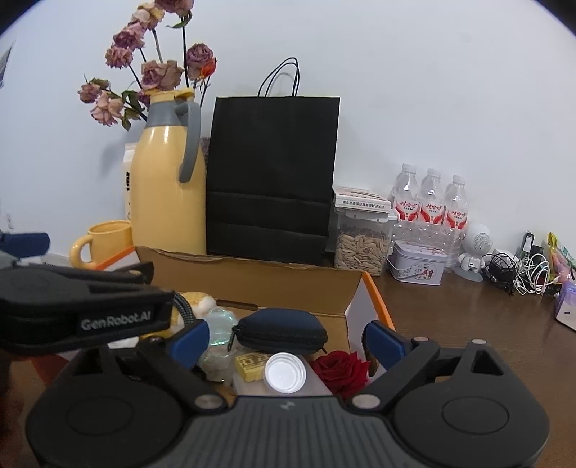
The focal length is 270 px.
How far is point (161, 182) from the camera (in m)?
0.369
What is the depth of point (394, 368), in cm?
7.0
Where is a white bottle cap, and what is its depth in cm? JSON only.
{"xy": [284, 371], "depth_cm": 17.2}
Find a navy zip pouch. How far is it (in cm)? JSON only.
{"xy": [269, 330], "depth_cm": 18.8}
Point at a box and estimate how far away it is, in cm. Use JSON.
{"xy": [413, 264], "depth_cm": 46.8}
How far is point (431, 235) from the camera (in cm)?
52.4
